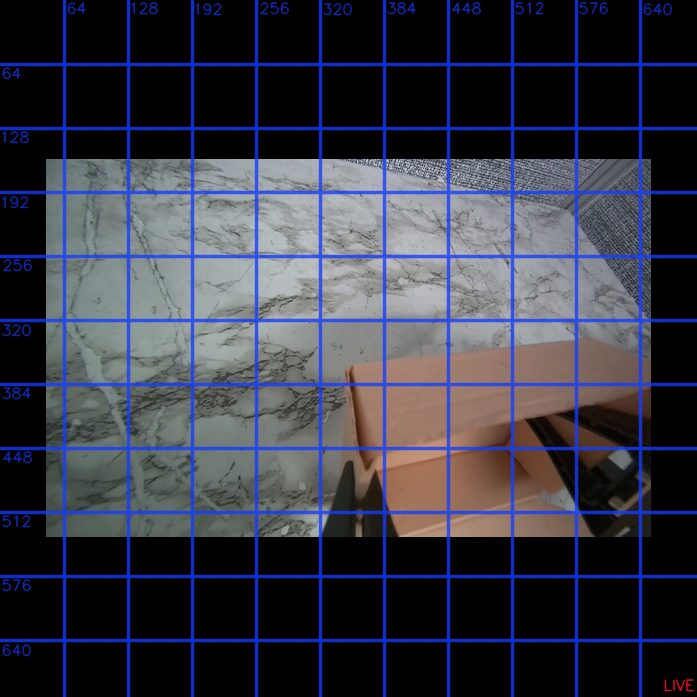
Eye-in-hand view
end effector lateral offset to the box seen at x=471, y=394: Right by 4.7 cm
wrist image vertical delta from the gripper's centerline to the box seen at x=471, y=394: Up by 3.5 cm
